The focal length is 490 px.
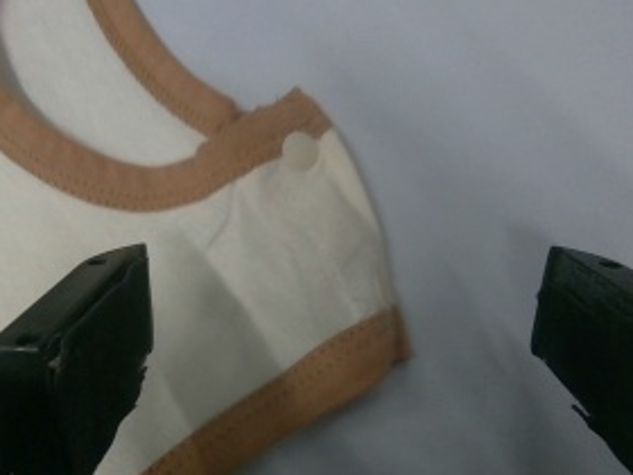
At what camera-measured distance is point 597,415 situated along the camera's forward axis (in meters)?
0.078

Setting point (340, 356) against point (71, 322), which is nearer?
point (71, 322)

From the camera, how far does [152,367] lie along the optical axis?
0.106 m

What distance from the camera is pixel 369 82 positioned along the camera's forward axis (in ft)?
0.431

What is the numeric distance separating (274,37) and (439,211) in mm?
65

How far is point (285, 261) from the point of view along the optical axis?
11.5cm

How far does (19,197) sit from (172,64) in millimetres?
52

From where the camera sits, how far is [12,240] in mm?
114

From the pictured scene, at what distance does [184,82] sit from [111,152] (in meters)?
0.027

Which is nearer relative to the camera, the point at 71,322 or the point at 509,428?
the point at 71,322

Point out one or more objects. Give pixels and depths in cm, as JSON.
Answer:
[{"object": "small white snap", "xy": [299, 148], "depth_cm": 12.4}]

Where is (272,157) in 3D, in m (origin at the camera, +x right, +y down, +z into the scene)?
(-0.011, -0.020, 0.123)

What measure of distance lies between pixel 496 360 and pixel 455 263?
0.076 ft

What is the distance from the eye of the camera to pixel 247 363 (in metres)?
0.108

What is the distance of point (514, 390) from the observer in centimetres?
10.8

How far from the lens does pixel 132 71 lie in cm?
13.0

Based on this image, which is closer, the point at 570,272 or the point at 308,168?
the point at 570,272

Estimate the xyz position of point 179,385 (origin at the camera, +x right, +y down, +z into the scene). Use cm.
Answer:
(-3.0, 3.2, 10.5)
